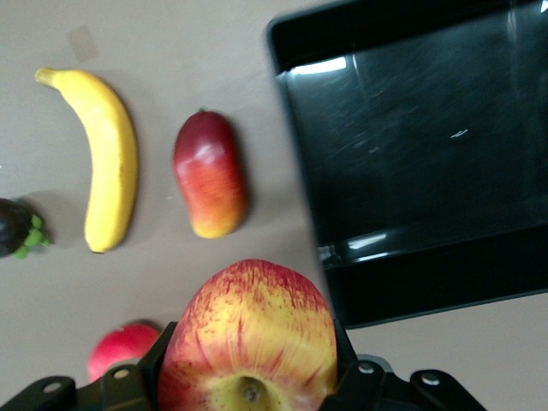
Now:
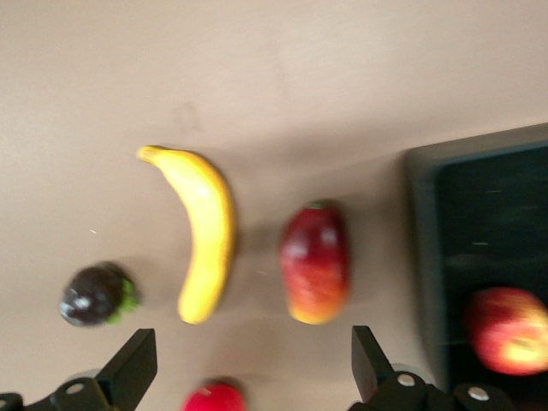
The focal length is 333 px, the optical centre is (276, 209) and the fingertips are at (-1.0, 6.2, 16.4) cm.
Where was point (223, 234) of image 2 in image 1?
[118, 147]
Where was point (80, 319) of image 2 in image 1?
out of view
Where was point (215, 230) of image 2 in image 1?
[111, 145]
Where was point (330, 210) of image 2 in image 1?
[216, 114]
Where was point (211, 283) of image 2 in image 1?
[112, 202]
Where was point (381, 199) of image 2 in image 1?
[269, 110]
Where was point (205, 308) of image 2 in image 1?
[109, 231]
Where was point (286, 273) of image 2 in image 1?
[180, 182]
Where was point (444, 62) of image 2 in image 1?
out of view
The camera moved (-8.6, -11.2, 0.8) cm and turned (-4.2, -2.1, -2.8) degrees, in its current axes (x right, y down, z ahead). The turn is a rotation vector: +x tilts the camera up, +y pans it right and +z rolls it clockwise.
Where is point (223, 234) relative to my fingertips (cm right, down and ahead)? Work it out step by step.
In image 1: (118, 147)
Lens distortion: small
Corrected for the turn = (118, 147) rotated by (4.2, 2.1, 2.8) degrees = (134, 115)
Parallax in y = 115 - 234 = -119 px
Pixels from centre = 115 - 209 = -94 px
Depth = (focal length × move down - pixels from centre × move ahead) / parallax = (333 × (-11.2) - (-94) × 0.8) / (-119) = (-3729.6 - (-75.2)) / (-119) = -3654.4 / (-119) = 30.7 cm
Right of the camera = (x - centre x) × depth / focal length = (223 - 276) × 30.7 / 333 = -4.9 cm
Down from the camera = (y - centre y) × depth / focal length = (234 - 209) × 30.7 / 333 = 2.3 cm
From the fingertips = (right, down, depth) - fingertips = (-4.9, 2.3, 30.7) - (-1.0, 6.2, 16.4) = (-3.9, -3.9, 14.3) cm
Would closing now pinch that exact spot? no
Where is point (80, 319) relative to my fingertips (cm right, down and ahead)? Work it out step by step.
In image 1: out of view, so can't triangulate
Depth by eye ≈ 33.2 cm
Right of the camera ≈ -19.8 cm
Down from the camera ≈ 11.2 cm
From the fingertips = (right, down, depth) - fingertips = (-19.8, 11.2, 33.2) - (-1.0, 6.2, 16.4) = (-18.8, 5.0, 16.8) cm
Would closing now pinch that exact spot? no
